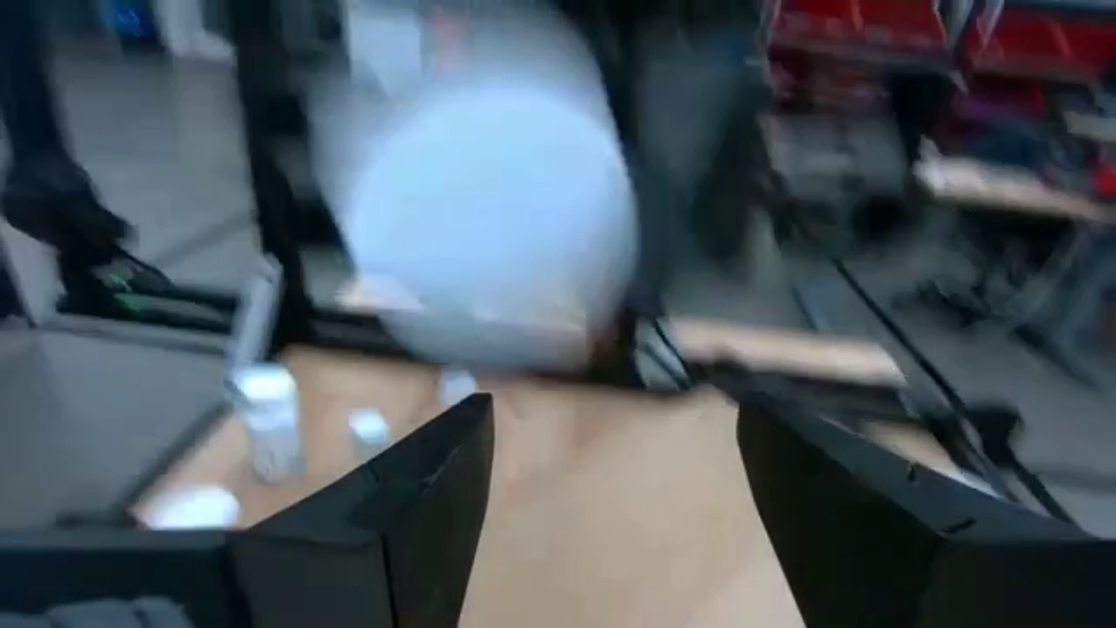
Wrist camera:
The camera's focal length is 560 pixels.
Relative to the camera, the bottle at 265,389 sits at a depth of 17.2in.
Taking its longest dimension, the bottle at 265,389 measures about 3.8in.
